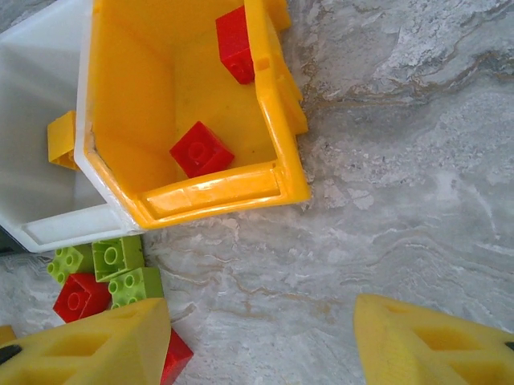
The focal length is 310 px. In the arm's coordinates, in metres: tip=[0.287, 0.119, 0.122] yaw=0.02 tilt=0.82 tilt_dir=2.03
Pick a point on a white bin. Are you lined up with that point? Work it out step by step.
White bin: pixel (52, 208)
Spot straight below the gripper: (336, 296)
Error right in the picture ≈ -0.237 m
Error up in the picture ≈ 0.075 m
Picture right, in the arm's axes = (cos(yaw), sin(yaw)) = (cos(0.02), sin(0.02)) = (1.000, 0.020)
Picture up, in the arm's axes = (-sin(yaw), cos(yaw)) = (-0.020, 1.000)
Move = error right × picture right + error up × picture up = -0.237 × (1.000, 0.020) + 0.075 × (-0.020, 1.000) = (-0.238, 0.070) m
New position = tip + move = (0.287, 0.119) + (-0.238, 0.070) = (0.049, 0.189) m
Distance to move = √((-0.238)² + 0.070²) = 0.248 m
Lined up (within 0.02 m)? 0.248 ≥ 0.02, so no
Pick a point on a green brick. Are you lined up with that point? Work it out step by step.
Green brick: pixel (140, 284)
Spot straight below the gripper: (336, 296)
Error right in the picture ≈ -0.135 m
Error up in the picture ≈ 0.009 m
Picture right, in the arm's axes = (cos(yaw), sin(yaw)) = (cos(0.02), sin(0.02)) = (1.000, 0.020)
Picture up, in the arm's axes = (-sin(yaw), cos(yaw)) = (-0.020, 1.000)
Move = error right × picture right + error up × picture up = -0.135 × (1.000, 0.020) + 0.009 × (-0.020, 1.000) = (-0.135, 0.006) m
New position = tip + move = (0.287, 0.119) + (-0.135, 0.006) = (0.152, 0.125) m
Distance to move = √((-0.135)² + 0.006²) = 0.135 m
Lined up (within 0.02 m)? 0.135 ≥ 0.02, so no
